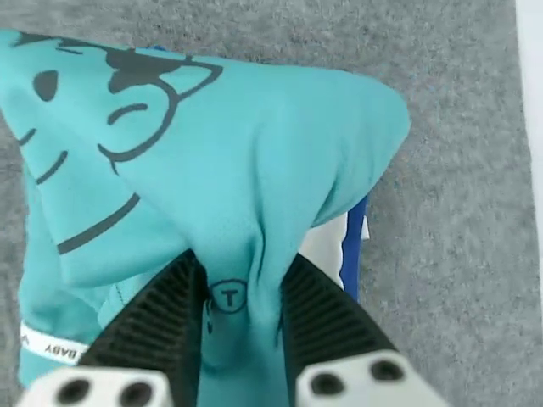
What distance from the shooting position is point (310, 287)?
0.358 ft

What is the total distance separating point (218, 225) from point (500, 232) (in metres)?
0.31

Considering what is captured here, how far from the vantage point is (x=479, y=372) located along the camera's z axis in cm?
33.2

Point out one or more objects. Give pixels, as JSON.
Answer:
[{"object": "teal shirt", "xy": [255, 144]}]

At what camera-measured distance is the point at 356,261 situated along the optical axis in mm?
217

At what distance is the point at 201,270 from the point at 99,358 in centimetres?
4.3

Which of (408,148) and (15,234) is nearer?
(15,234)

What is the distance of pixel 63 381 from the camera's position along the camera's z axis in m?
0.07

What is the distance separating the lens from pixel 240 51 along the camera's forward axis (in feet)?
0.86

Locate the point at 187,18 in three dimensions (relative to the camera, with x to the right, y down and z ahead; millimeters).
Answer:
(-51, -117, 250)

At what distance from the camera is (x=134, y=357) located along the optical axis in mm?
84

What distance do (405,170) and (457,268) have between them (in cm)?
9.6

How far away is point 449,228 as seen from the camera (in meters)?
0.32

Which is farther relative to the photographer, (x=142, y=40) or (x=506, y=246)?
(x=506, y=246)

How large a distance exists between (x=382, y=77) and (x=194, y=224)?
0.775 feet

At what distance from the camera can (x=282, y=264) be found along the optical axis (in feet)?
0.39

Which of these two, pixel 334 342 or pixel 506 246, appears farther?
pixel 506 246

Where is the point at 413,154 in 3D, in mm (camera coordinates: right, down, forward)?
(118, -36, 310)
